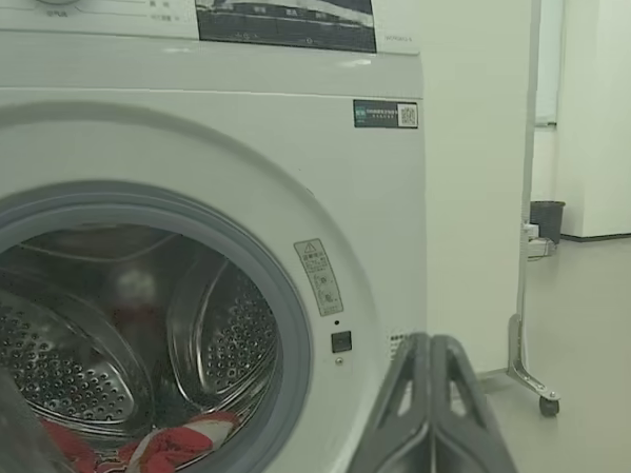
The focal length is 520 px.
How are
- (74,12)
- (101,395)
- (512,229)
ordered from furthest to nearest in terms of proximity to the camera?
(512,229) > (101,395) > (74,12)

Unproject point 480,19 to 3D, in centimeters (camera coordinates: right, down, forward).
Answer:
(35.3, -47.2, 108.7)

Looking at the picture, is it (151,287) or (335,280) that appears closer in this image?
(335,280)

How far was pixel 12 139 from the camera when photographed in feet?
1.35

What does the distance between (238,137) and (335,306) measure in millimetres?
180

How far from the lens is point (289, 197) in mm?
477

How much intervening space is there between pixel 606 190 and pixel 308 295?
3305 millimetres

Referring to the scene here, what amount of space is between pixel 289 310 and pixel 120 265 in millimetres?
365

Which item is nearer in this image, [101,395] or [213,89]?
[213,89]

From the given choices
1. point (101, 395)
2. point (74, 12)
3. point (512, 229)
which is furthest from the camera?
point (512, 229)

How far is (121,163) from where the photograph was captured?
43.7 cm

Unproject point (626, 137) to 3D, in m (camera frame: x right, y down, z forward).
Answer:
(2.024, -0.663, 3.122)

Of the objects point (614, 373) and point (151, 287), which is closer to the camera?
point (151, 287)

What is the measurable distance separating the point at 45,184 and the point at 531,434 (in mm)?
1071

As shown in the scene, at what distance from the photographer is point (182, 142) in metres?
0.44

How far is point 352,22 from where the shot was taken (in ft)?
1.48

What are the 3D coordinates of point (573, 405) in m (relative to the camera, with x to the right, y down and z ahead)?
(0.645, 0.429, 1.208)

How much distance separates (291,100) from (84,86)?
0.488 ft

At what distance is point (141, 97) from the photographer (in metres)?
0.42

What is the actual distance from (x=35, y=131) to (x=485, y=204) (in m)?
0.97

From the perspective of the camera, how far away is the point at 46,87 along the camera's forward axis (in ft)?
1.32

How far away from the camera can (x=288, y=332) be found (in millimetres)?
497

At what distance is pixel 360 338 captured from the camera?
51.8 cm
